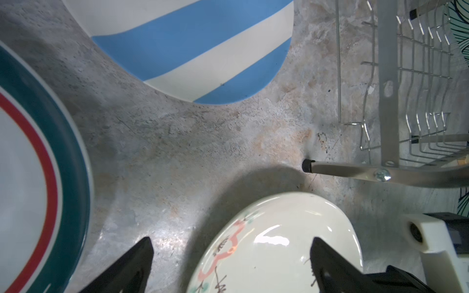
Input: Quick one: is the teal-and-red-rimmed plate located at <46, 178> leftward of the tool tip?
Output: Yes
Input: Calculate the tool-frame translation, excluding approach, that aligns the gripper with the blue-white striped plate located at <206, 50>. I need it in inches.
Output: Left: 0.8 inches and up: 3.8 inches
Input: Approach-axis distance from fingertips to the blue-white striped plate located at <206, 50>, please. I need it in inches.
Output: Around 4.1 inches
Input: How much reach is still needed along the approach axis to get level with the teal-and-red-rimmed plate located at <46, 178> (inches)?
Output: Around 0.9 inches
